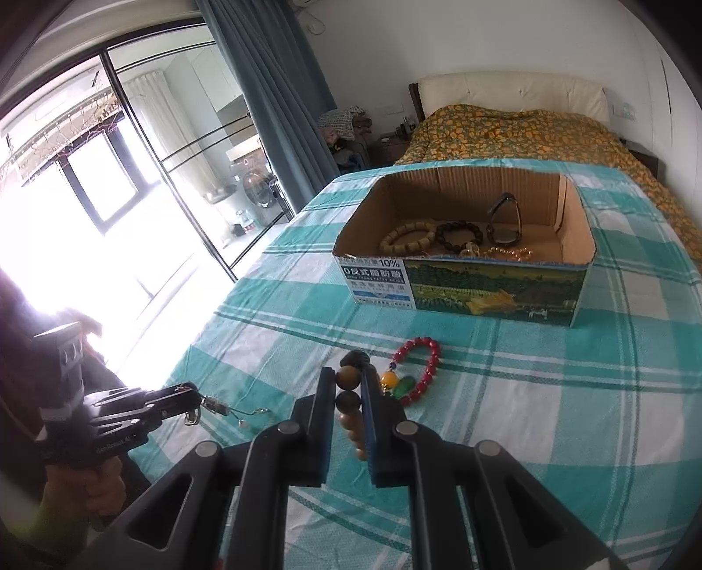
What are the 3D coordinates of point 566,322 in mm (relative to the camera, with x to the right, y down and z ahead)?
(221, 19, 203)

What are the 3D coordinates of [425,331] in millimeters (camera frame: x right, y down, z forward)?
(85, 30, 277)

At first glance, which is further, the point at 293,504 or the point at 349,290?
the point at 349,290

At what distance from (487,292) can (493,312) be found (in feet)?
0.099

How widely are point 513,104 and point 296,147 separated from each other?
5.365ft

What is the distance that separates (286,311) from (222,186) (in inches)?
107.76

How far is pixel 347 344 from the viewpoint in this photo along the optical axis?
0.303m

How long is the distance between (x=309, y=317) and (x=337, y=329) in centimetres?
5.3

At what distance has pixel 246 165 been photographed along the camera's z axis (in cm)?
219.6

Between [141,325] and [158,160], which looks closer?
[158,160]

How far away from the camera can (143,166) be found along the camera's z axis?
6.368 ft

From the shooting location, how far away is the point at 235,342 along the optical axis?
376mm

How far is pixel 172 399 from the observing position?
165mm

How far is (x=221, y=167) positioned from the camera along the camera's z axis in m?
2.384

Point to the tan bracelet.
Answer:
[349, 377]

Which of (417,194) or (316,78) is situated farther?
(316,78)

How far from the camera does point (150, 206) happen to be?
2170 mm

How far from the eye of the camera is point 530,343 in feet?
0.708
